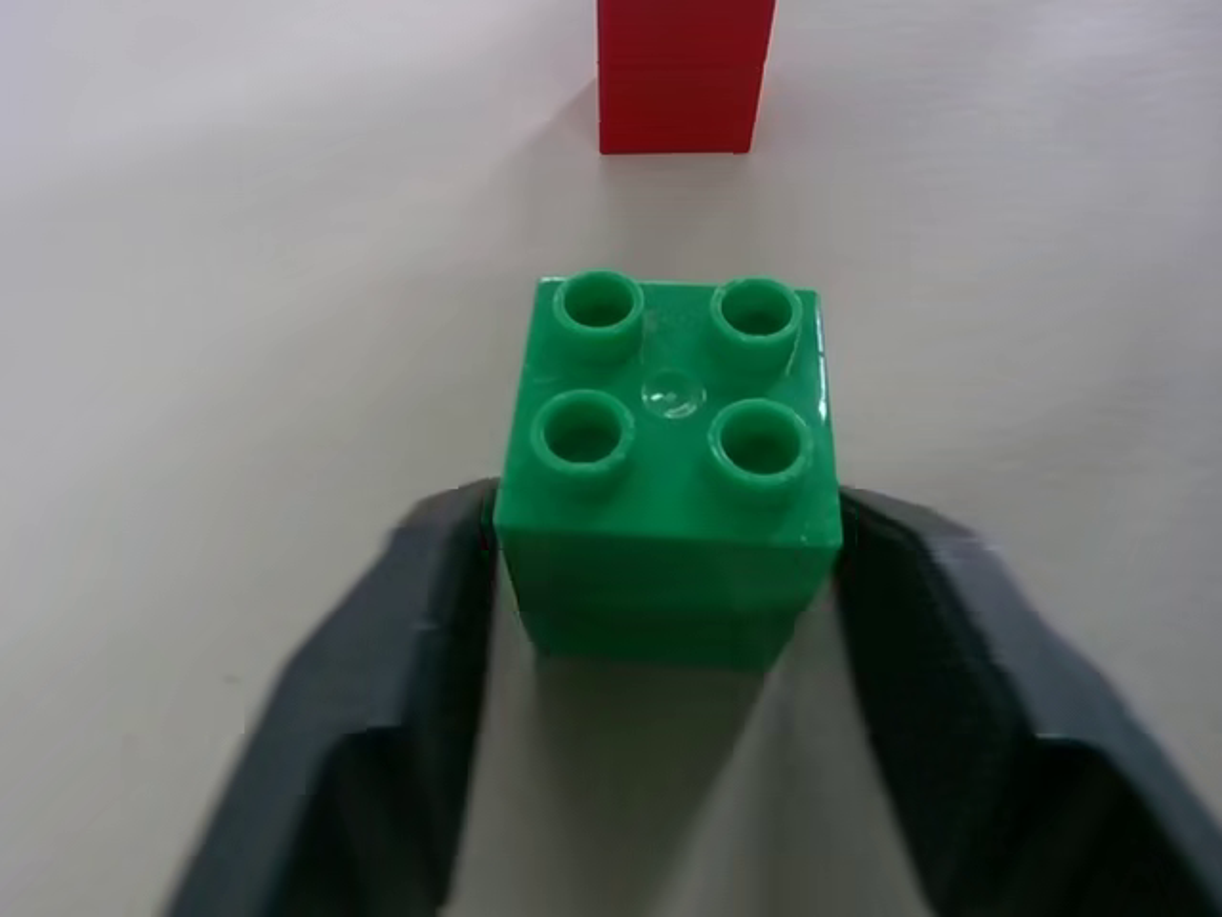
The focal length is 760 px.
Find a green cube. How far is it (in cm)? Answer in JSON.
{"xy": [669, 461], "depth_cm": 7.9}
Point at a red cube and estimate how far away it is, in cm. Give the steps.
Location: (686, 79)
Edges: (598, 77), (762, 77)
Apparent size = 762 - 598 = 164 px
Actual size ≈ 3.1 cm
Depth = focal length · actual size / apparent size = 760 · 3.1 / 164 = 14.4 cm
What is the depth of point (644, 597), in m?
0.087
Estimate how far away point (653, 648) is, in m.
0.096
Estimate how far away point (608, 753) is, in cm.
9.2
